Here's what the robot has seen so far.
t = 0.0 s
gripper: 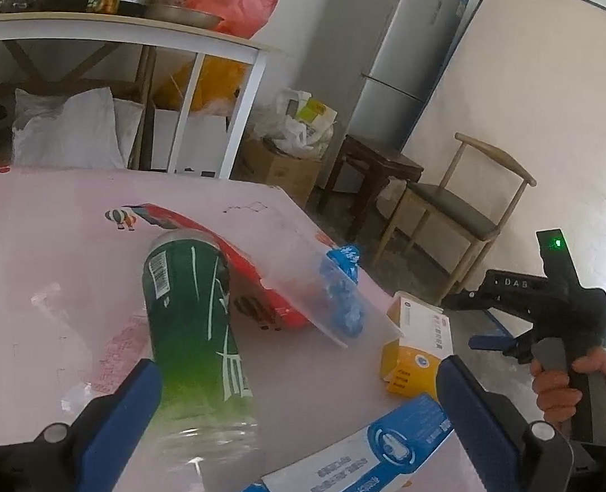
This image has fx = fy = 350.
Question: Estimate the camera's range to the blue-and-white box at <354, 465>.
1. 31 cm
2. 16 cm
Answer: 2.

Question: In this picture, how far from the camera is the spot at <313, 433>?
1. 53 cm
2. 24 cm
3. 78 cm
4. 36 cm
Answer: 2.

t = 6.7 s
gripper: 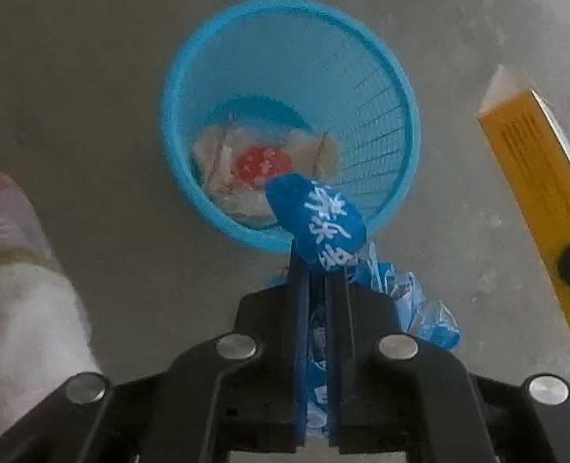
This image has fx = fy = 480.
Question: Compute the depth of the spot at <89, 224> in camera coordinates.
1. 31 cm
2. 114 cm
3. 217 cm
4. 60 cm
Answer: 4.

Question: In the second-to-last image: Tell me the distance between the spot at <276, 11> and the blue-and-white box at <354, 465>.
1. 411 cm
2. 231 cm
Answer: 2.

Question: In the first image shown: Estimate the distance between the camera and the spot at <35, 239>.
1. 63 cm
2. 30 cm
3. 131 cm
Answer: 2.

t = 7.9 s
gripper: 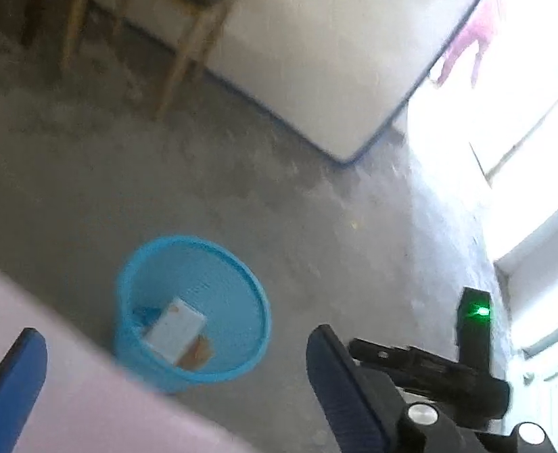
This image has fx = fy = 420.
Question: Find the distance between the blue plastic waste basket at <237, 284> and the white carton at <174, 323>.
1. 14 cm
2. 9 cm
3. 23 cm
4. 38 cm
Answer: 1.

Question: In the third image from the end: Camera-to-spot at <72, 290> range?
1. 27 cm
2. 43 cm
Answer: 1.

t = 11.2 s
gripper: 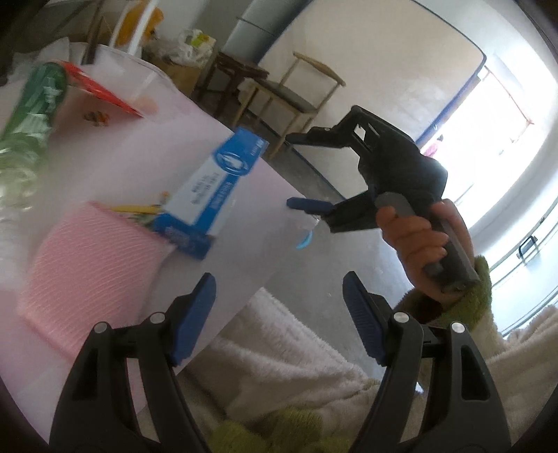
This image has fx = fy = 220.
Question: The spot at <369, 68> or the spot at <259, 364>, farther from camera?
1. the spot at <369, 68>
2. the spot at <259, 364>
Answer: 1.

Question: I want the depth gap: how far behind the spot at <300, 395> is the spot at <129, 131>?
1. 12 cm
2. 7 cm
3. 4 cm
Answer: 3.

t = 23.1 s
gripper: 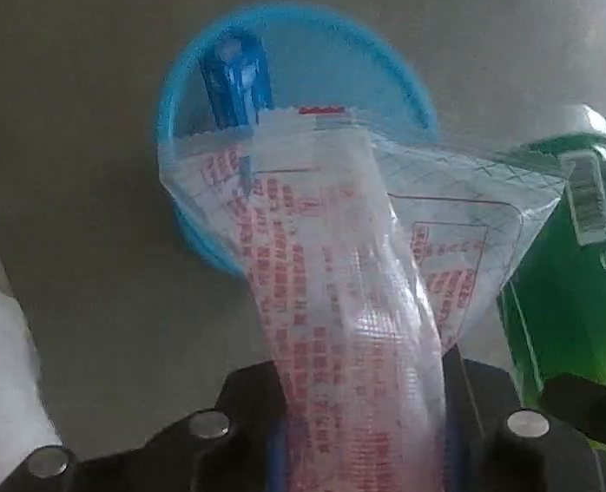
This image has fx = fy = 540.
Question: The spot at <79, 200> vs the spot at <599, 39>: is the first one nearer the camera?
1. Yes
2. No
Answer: 1.

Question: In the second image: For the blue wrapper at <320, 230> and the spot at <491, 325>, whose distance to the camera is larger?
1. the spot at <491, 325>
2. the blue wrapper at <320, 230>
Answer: 1.

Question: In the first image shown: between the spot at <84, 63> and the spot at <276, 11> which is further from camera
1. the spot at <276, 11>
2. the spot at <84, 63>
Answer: 1.

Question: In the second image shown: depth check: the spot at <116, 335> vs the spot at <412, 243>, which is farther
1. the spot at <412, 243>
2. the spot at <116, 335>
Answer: 1.

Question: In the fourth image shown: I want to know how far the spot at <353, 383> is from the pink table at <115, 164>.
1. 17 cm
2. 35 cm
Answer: 2.

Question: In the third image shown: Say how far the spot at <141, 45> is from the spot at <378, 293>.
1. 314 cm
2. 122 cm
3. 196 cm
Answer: 2.

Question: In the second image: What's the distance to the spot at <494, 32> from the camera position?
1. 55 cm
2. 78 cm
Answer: 2.

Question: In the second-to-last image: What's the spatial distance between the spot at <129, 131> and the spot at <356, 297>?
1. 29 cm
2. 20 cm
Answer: 1.

